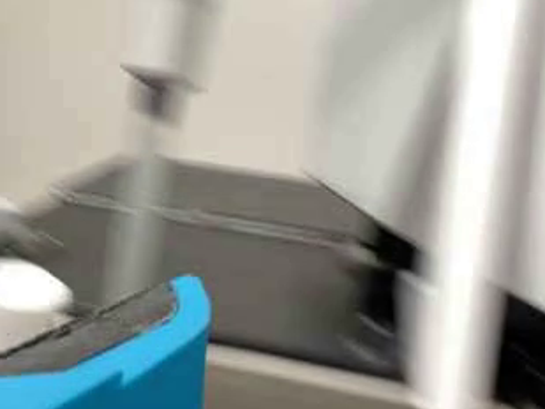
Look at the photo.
Query: what depth is the spot at [528, 238] at
Round it. Spell it out.
Result: thirty-six centimetres
Query: Compute the depth of the spot at [360, 365] in camera coordinates. Round it. Spell it out.
Result: thirty-nine centimetres
Query: camera to the spot at [168, 110] longer than camera to the spot at [291, 314]? (Y/N)
Result: N
Query: Could you estimate how far the spot at [270, 66] is from the camera? Round it. Spell it out.
Result: one hundred four centimetres
Query: Could you estimate how far the spot at [200, 136] is from the camera? Round it. Spell it out.
Result: one hundred seven centimetres
